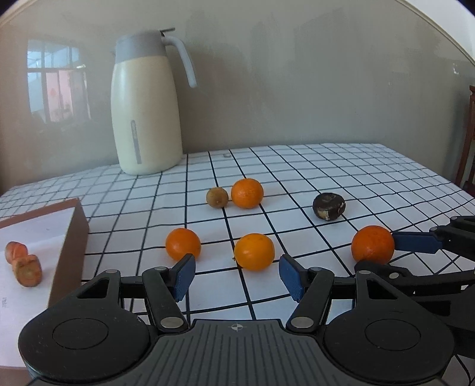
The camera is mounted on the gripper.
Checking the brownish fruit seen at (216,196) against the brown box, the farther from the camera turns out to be the brownish fruit.
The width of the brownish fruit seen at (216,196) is 1.1 in.
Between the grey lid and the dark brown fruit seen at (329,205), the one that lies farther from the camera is the grey lid.
